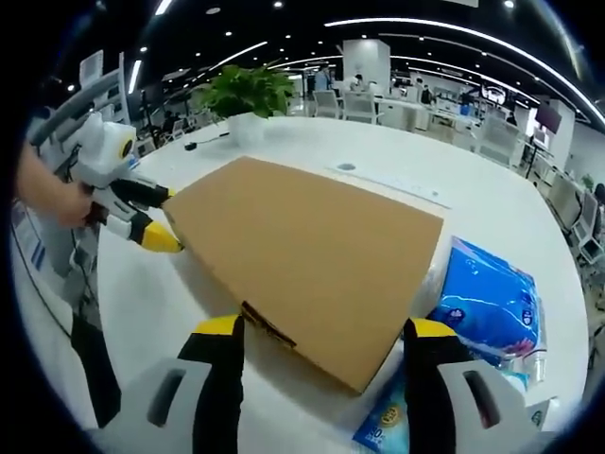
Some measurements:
How far back from the lens is the potted green plant seen at (243, 95)? Tell me briefly.
Approximately 20.4 in.

I want to know how far the point at (215, 301) is from the camera. Tell me briefly.
Roughly 8.0 in.

Tell me the distance from the camera to the box seen at (302, 251). Tell me briefly.
I'd say 5.2 in.

Judge whether the point at (410, 302) lies more than 2 in away from the camera. Yes or no?
yes

The point at (274, 78) is how far from the camera? Tell me briefly.
The depth is 20.9 in.

Find the distance between the point at (336, 134) and the camera. Tell me briefly.
Estimated at 28.1 in.

